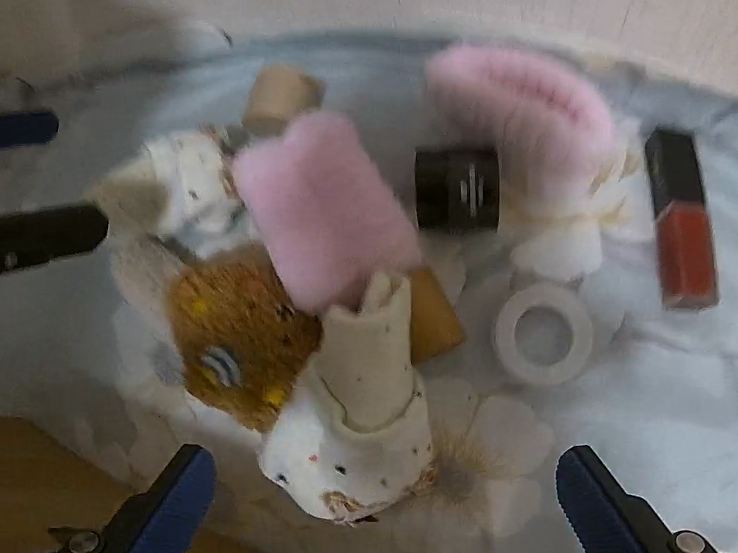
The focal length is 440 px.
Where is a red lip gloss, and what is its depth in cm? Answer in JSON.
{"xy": [684, 222], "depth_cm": 13.6}
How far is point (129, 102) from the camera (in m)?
0.230
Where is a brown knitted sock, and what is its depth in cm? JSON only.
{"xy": [236, 333], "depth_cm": 15.2}
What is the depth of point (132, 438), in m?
0.202
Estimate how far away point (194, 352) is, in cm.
15.4
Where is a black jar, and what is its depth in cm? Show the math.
Position in the image: (457, 190)
Edges: (414, 191), (499, 189)
Apparent size = sqrt((499 - 414)**2 + (191 - 189)**2) = 85 px
True size ~ 3.2 cm
Depth = focal length * true size / apparent size = 440 * 3.2 / 85 = 16.6 cm
